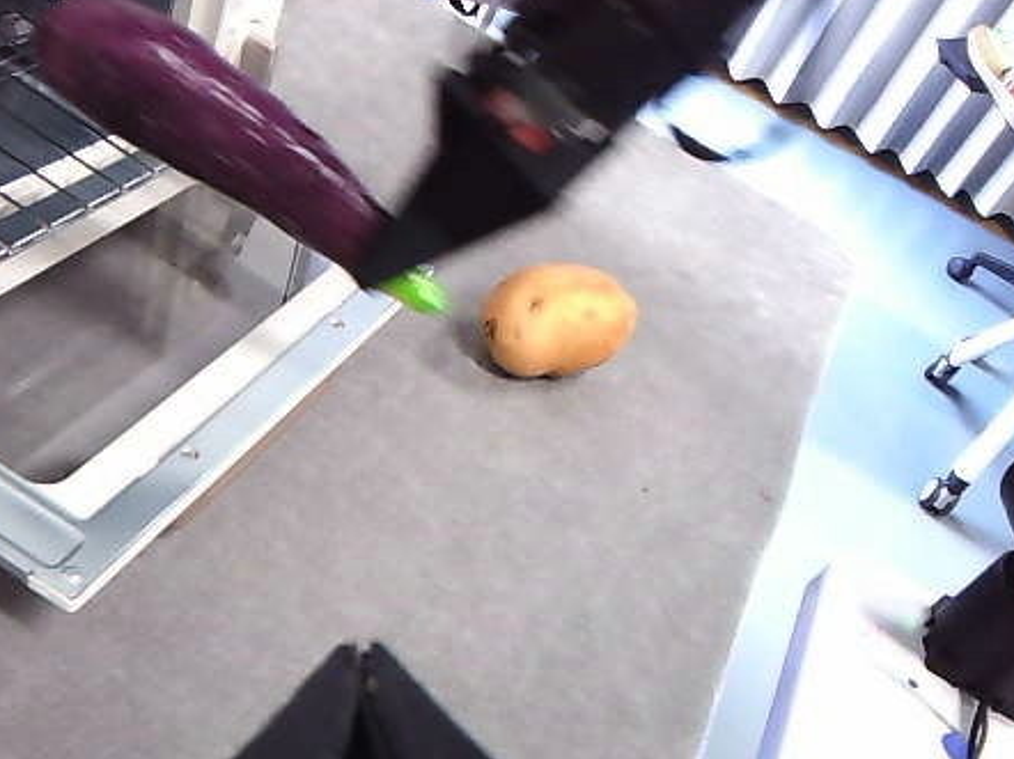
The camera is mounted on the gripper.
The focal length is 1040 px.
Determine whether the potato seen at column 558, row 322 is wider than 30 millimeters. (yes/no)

yes

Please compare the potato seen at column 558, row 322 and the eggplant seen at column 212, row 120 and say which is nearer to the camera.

The eggplant is closer to the camera.

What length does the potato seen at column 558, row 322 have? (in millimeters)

That's around 89 millimeters.

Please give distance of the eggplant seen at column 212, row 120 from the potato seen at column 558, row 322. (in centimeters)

Around 27.0 centimeters.

